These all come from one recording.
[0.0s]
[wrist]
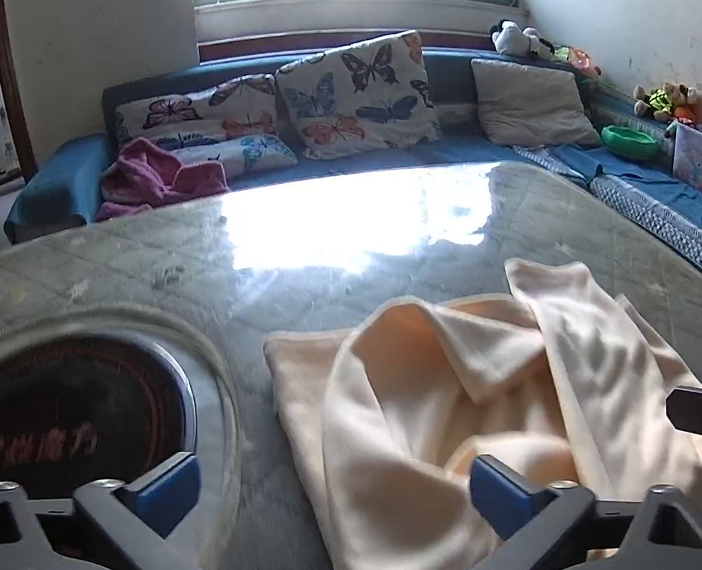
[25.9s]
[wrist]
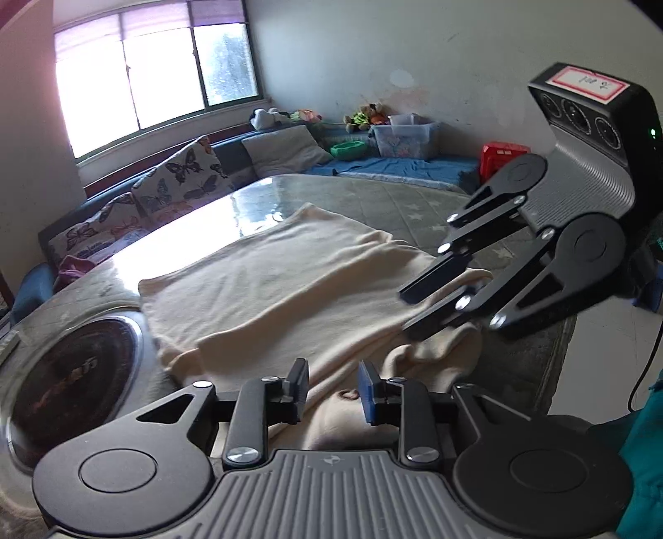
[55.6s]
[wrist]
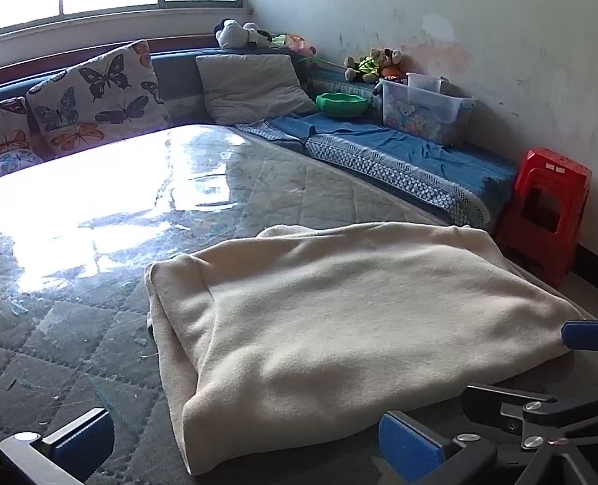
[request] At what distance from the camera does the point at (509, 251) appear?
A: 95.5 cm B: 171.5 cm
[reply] B
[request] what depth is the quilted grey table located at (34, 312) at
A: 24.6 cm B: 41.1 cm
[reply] A
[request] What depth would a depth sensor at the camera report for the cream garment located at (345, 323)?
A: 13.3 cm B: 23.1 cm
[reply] B
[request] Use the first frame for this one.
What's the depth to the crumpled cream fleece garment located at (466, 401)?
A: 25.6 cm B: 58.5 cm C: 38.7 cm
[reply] A
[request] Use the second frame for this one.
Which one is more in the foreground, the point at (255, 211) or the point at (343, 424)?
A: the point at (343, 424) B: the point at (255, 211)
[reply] A
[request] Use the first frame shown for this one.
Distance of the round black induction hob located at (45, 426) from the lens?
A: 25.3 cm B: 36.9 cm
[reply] A
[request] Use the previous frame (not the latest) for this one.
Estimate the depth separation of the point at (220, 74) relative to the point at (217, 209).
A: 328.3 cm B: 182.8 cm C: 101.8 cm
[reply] B
